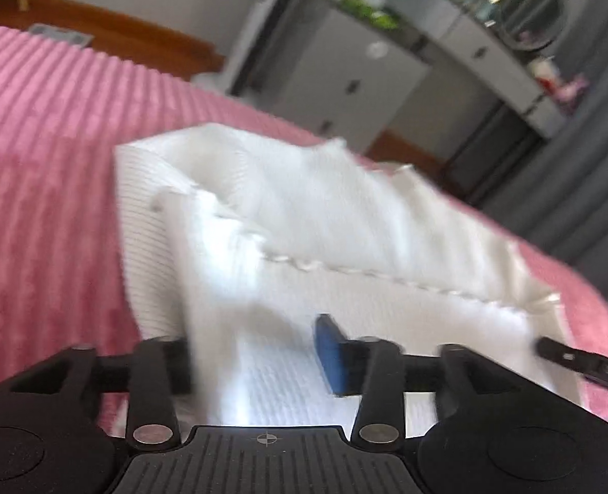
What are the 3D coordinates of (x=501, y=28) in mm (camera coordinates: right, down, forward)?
(872, -908, 1293)

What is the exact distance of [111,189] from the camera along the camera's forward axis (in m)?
0.185

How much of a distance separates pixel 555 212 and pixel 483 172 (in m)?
0.510

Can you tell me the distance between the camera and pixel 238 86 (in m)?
1.298

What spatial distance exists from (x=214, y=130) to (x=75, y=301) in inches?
5.12

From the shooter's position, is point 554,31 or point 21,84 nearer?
point 21,84

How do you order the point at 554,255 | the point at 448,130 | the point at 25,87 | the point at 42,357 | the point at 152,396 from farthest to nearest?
the point at 448,130
the point at 554,255
the point at 25,87
the point at 42,357
the point at 152,396

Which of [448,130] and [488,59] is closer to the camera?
[488,59]

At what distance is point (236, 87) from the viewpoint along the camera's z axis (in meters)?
1.299

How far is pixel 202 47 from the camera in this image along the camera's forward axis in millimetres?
1401

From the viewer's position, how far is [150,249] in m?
0.151

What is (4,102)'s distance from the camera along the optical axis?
0.565 feet

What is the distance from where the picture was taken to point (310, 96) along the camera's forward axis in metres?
1.189

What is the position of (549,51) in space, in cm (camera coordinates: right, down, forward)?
(122.2, -91.3, 140.1)

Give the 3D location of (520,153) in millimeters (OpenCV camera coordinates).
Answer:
(1032, -424, 1572)

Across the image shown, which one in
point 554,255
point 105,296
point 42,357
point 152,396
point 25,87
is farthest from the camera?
point 554,255

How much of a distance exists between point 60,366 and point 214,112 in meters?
0.246

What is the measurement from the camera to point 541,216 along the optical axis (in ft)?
4.614

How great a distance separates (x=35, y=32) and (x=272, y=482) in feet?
5.229

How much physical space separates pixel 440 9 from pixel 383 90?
35.1cm

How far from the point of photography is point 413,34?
3.811 feet

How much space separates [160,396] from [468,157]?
2.083m
